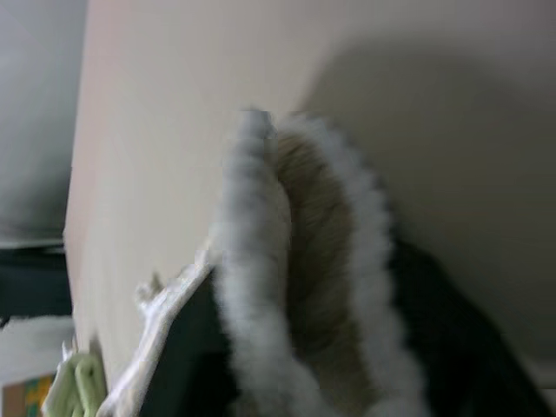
Tell me which of point column 336, row 223 and point column 152, row 274 is more distant from the lens.
Point column 152, row 274.
Depth reading at point column 420, row 259? (Unit: centimetres) Roughly is fine.
7 cm.
Let me know the depth of point column 426, row 52. (Unit: centimetres) Roughly is fine.
8 cm.
How far off is point column 389, row 214 from whoever took this picture? (Unit: centimetres) Roughly is fine.
8 cm.
What's the distance from my viewpoint to point column 363, row 158? (Unit: centimetres) Roughly is fine.
9 cm.
Find the depth of point column 417, row 254. (Unit: centimetres) Roughly is fine.
7 cm.
